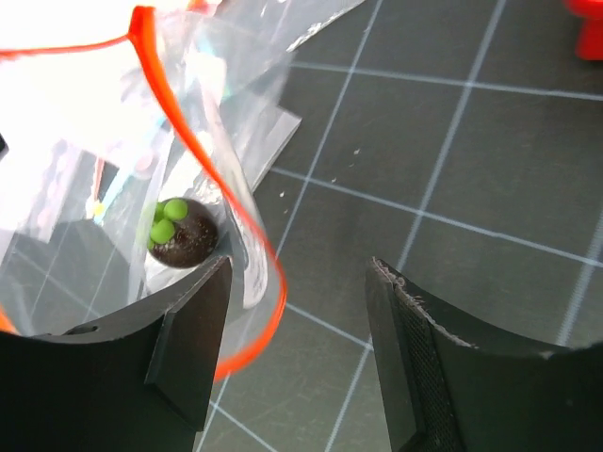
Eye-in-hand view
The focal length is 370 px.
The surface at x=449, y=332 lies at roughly 76 mm from the camera.
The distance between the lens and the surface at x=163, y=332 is 79 mm.
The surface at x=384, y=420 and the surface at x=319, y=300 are 97 mm apart.
